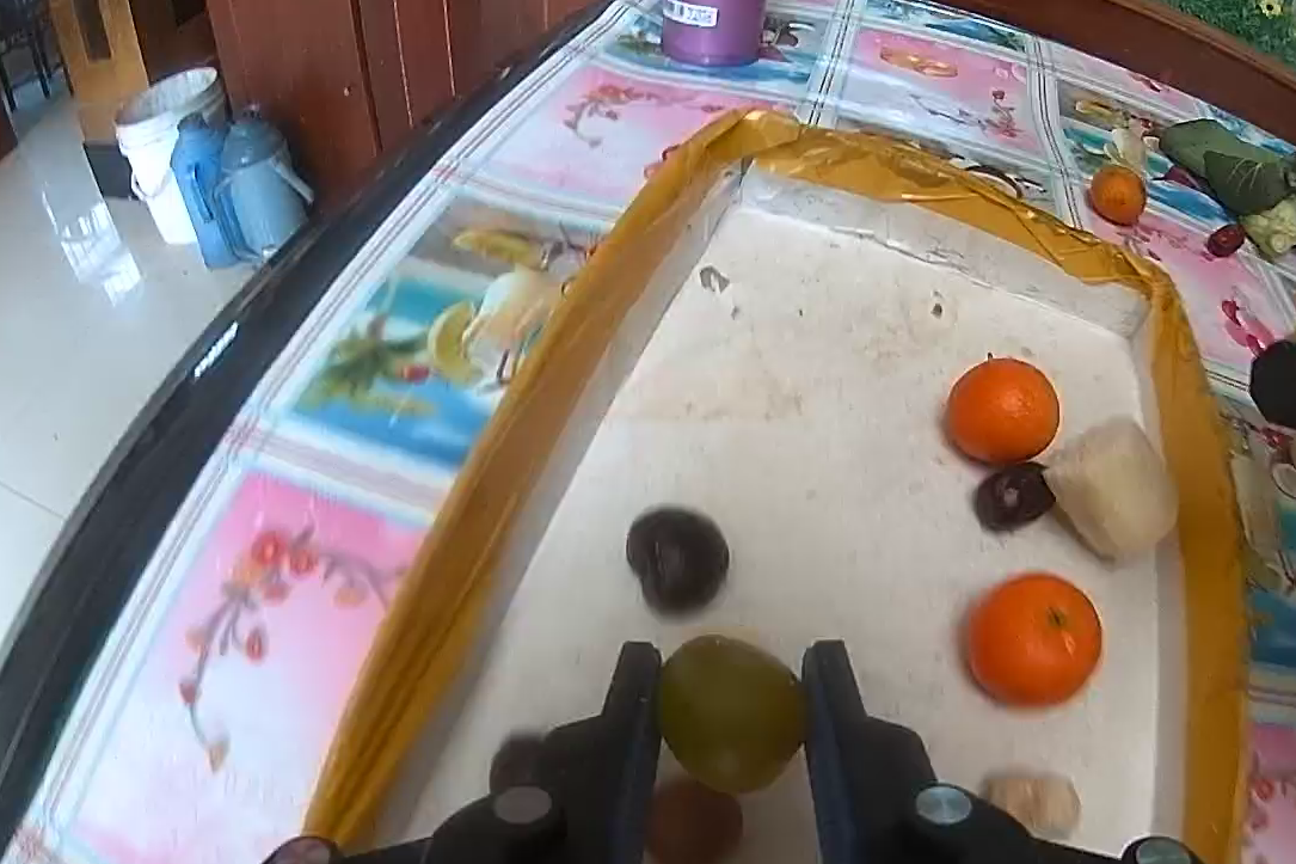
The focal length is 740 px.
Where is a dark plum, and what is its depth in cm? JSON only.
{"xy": [677, 558], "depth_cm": 17.0}
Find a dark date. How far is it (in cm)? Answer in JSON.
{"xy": [1011, 497], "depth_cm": 19.8}
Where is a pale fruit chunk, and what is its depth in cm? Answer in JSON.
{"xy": [1117, 488], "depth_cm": 18.9}
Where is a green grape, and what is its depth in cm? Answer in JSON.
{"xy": [732, 714], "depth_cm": 10.7}
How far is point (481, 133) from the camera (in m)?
0.30
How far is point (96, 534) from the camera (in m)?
0.17
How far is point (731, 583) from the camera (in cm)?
18.9
